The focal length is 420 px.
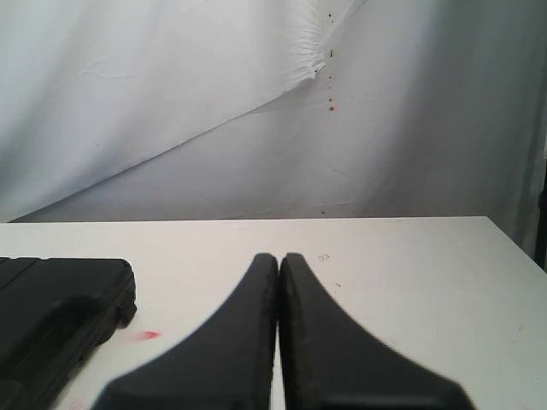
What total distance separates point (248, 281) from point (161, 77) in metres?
0.865

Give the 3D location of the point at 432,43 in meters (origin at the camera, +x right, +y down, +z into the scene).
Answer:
(0.333, -0.300, 0.883)

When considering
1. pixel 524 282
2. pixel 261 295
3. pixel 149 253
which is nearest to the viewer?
pixel 261 295

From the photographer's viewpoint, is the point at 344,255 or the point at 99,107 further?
the point at 99,107

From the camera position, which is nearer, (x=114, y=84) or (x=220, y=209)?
(x=114, y=84)

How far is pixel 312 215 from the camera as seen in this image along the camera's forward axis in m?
1.019

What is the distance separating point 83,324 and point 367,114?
0.718m

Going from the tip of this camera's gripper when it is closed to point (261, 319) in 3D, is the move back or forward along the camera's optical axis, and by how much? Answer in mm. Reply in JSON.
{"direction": "back", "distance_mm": 40}

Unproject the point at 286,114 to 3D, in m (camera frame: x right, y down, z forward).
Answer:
(0.031, -0.164, 0.931)

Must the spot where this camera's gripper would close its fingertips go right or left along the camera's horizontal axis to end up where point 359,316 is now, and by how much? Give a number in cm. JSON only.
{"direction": "right", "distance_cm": 9.6}

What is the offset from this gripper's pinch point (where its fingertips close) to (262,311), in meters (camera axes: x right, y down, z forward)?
(-0.004, -0.009, -0.037)

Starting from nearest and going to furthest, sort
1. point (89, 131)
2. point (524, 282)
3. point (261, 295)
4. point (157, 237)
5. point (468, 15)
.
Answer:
1. point (261, 295)
2. point (524, 282)
3. point (157, 237)
4. point (468, 15)
5. point (89, 131)

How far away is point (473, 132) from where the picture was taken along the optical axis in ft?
3.114

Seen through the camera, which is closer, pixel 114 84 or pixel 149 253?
pixel 149 253

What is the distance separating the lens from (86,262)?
1.601ft

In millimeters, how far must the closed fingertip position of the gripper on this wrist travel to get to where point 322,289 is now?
31

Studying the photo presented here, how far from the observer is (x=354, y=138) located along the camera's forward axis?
95.5 cm

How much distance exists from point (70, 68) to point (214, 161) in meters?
0.351

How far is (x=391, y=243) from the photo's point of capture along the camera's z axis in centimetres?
62.8

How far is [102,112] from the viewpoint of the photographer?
91.5 cm

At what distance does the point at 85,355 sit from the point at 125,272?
10.0 centimetres

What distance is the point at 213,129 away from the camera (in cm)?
93.8

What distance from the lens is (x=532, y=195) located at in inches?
38.37

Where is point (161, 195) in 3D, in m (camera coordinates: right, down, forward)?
(-0.261, 0.017, 0.995)

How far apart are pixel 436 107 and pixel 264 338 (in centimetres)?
95.1

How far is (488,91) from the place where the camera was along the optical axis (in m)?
0.916

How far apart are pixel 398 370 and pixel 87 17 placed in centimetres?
94.8
